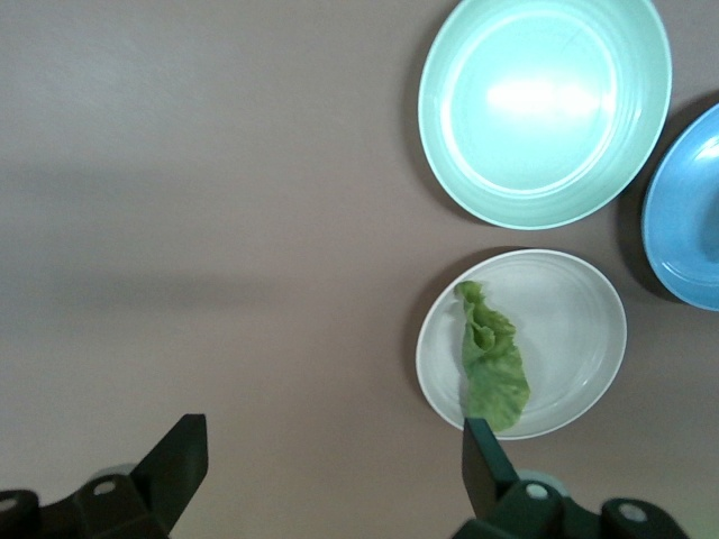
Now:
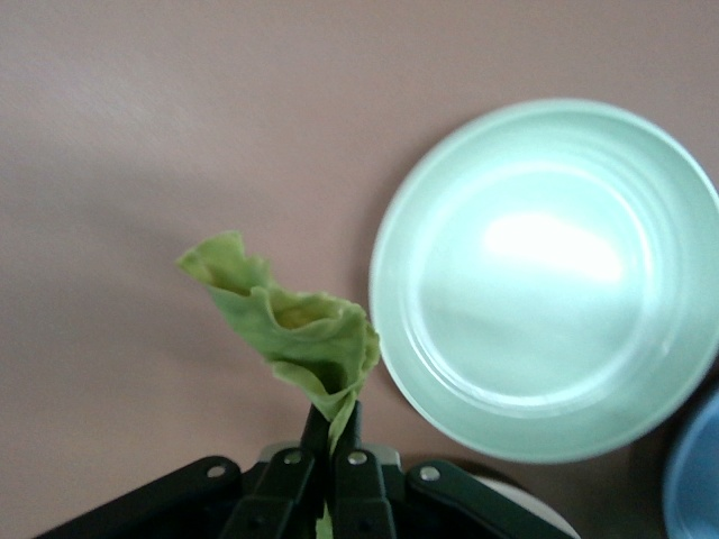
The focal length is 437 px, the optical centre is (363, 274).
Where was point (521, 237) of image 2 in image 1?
[517, 76]
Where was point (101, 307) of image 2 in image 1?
[239, 197]
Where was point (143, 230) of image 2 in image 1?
[255, 136]
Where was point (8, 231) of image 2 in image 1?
[166, 160]
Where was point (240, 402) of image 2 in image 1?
[347, 241]
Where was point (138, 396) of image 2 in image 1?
[278, 254]
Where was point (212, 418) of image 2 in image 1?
[330, 257]
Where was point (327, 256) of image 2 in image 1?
[384, 124]
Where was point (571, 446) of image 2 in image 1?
[575, 214]
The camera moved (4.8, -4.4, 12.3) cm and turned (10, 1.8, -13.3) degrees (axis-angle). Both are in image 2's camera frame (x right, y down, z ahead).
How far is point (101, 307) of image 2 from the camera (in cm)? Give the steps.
Same point in image 1: (239, 197)
Lens distortion: small
Without the rotation = (239, 197) rotated by (-10, -1.8, 13.3) degrees = (239, 245)
Shift in x = 239 − 101 = 138 px
Pixels from centre = 239 − 363 = -124 px
Depth = (focal length × move right − pixels from centre × move ahead) / shift = (437 × 4.8 − (-124) × 12.3) / 138 = (2097.6 − (-1525.2)) / 138 = 3622.8 / 138 = 26.3 cm
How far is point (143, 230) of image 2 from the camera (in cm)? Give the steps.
Same point in image 1: (255, 136)
Lens distortion: small
Without the rotation = (255, 136) rotated by (-10, -1.8, 13.3) degrees = (270, 193)
Shift in x = 270 − 143 = 127 px
Pixels from centre = 270 − 363 = -93 px
Depth = (focal length × move right − pixels from centre × move ahead) / shift = (437 × 4.8 − (-93) × 12.3) / 127 = (2097.6 − (-1143.9)) / 127 = 3241.5 / 127 = 25.5 cm
